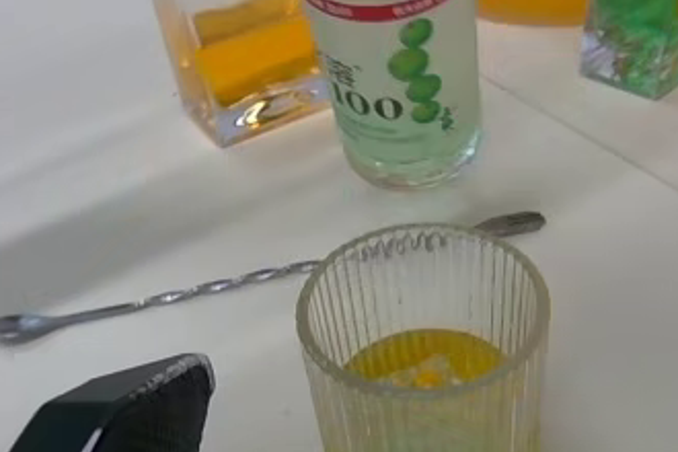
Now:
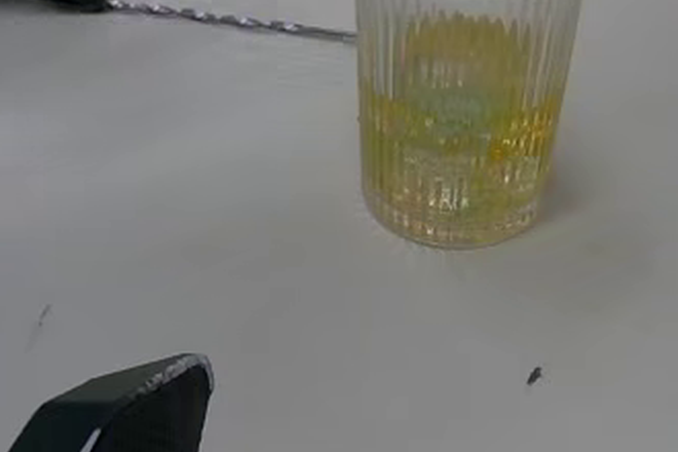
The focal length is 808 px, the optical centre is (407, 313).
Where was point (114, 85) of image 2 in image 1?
hidden
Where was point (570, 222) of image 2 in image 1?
out of view
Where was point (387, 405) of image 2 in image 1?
out of view
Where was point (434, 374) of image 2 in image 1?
out of view
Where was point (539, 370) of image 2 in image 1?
out of view
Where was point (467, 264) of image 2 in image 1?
out of view
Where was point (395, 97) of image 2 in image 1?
out of view
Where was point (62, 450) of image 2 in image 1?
on the gripper
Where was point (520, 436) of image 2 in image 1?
out of view
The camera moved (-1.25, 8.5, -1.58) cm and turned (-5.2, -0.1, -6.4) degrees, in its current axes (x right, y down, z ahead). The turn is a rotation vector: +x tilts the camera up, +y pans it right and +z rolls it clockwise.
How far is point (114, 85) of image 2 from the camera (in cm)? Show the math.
Match in image 1: hidden, so can't triangulate
Depth by eye ≈ 33.6 cm
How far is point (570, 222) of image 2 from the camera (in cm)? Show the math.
Match in image 1: out of view, so can't triangulate
Depth by eye ≈ 29.3 cm
